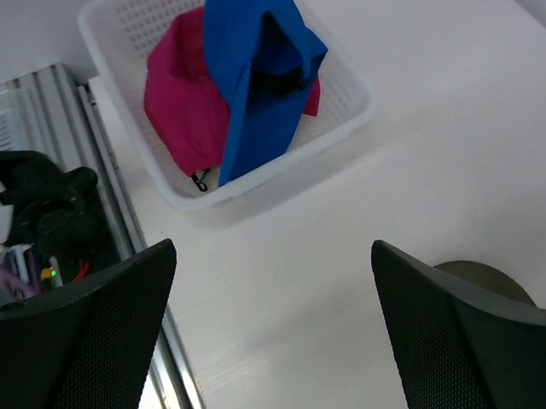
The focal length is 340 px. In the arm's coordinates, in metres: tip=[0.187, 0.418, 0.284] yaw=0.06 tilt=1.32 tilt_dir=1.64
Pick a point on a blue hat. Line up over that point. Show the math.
Blue hat: pixel (270, 91)
Where the gripper would land: (284, 315)
Error right in the image ≈ -0.013 m
Error up in the image ≈ 0.233 m
Image right, in the arm's axes = (cos(yaw), sin(yaw)) = (cos(0.06), sin(0.06)) = (0.998, 0.060)
Image up, in the arm's axes = (-sin(yaw), cos(yaw)) = (-0.060, 0.998)
Move = error right × image right + error up × image up = -0.013 × (0.998, 0.060) + 0.233 × (-0.060, 0.998) = (-0.027, 0.232) m
Target = tip + move = (0.187, 0.418) + (-0.027, 0.232) = (0.160, 0.650) m
Distance to move = √((-0.027)² + 0.232²) = 0.234 m
Lined up to begin with (within 0.02 m)? 0.234 ≥ 0.02, so no
